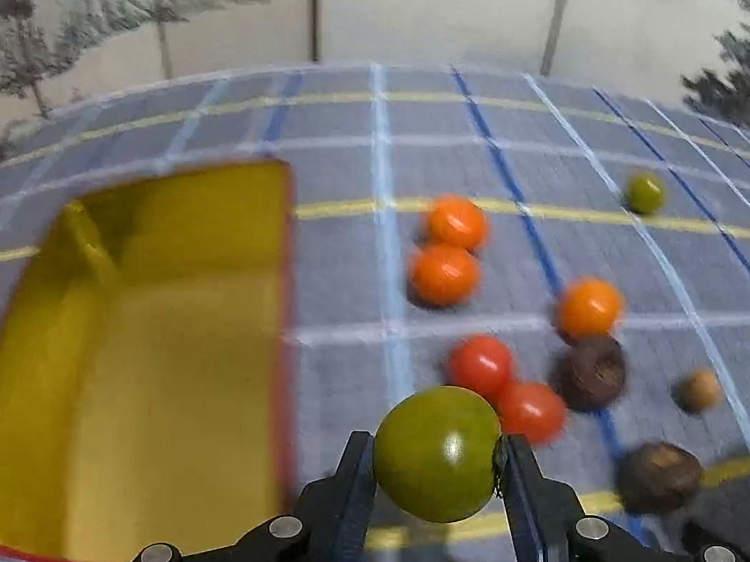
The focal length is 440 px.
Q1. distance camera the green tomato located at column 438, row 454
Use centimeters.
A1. 10.4 cm

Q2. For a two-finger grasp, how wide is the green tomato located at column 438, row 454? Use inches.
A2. 1.2 in

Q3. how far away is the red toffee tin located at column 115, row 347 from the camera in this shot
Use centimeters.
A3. 20.8 cm

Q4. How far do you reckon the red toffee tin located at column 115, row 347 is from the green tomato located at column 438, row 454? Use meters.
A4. 0.217 m

